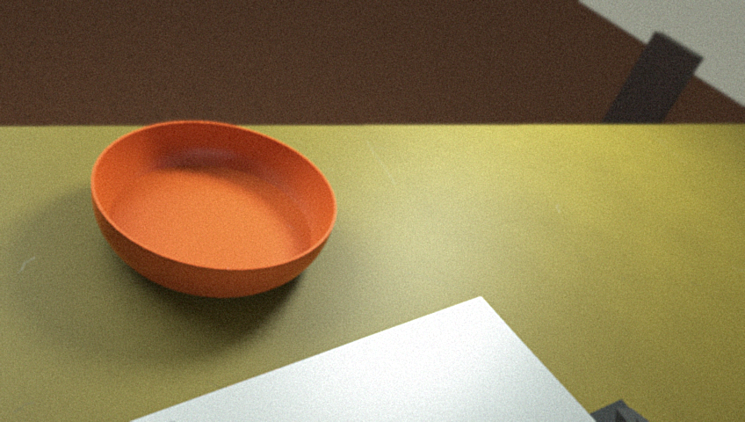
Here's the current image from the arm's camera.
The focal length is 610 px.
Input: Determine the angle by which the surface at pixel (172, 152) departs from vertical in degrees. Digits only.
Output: 23
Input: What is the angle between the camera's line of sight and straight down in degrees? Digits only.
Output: 55
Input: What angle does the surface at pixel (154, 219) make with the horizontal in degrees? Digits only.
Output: 0
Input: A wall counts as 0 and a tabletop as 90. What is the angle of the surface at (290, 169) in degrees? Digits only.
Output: 12
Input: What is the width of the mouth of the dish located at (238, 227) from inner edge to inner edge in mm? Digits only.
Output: 125
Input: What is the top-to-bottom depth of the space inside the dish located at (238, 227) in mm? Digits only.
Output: 26
